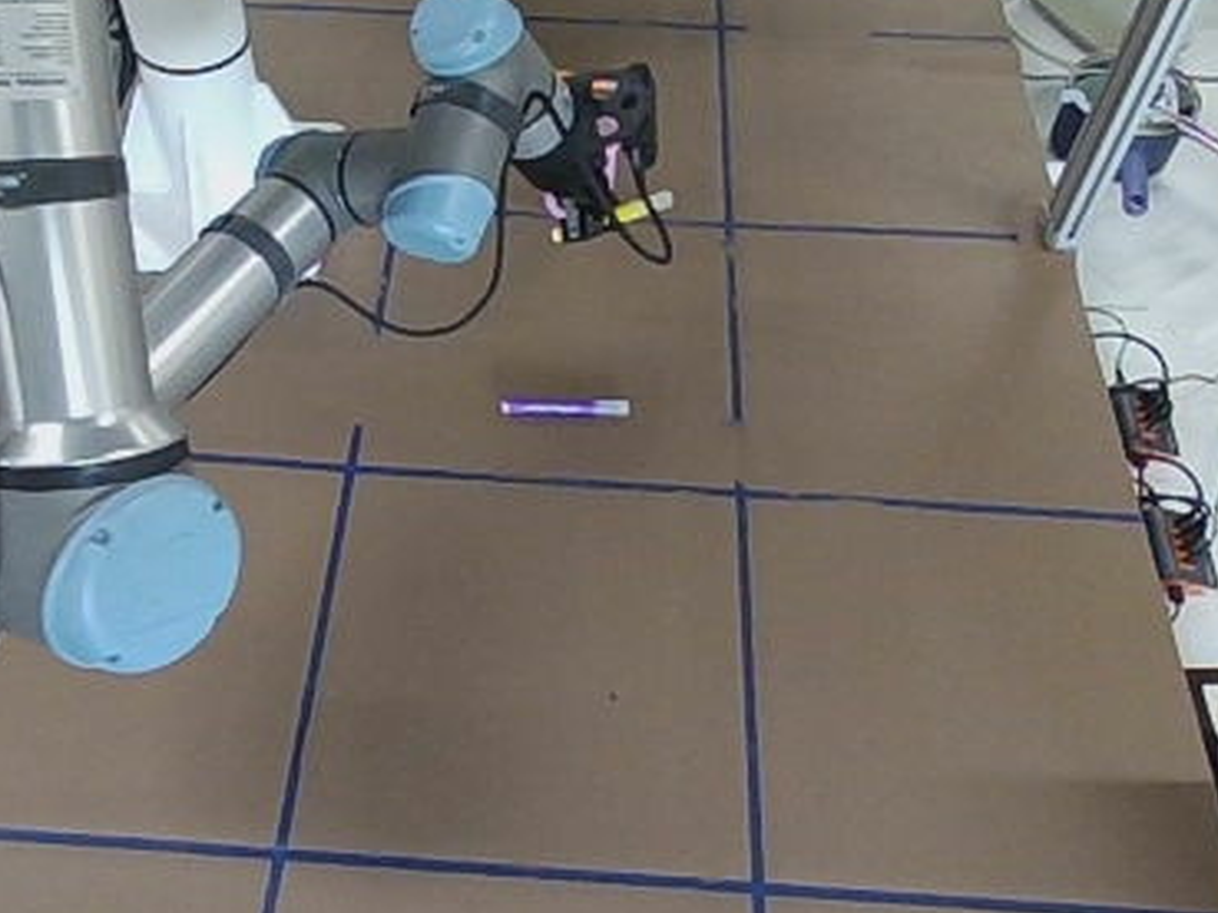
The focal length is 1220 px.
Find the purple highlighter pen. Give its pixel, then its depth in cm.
(517, 405), 129.7 cm
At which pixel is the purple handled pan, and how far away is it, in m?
(1153, 153), 1.615 m
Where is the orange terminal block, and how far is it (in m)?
(1176, 530), 1.288 m
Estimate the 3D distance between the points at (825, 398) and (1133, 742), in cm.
45.2
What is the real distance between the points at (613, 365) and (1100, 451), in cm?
51.4
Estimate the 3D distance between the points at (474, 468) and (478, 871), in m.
0.420
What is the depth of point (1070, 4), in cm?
181.9
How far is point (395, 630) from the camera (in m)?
1.150
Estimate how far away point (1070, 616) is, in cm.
115.7
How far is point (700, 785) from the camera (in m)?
1.061
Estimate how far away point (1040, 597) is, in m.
1.169
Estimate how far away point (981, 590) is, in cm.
117.9
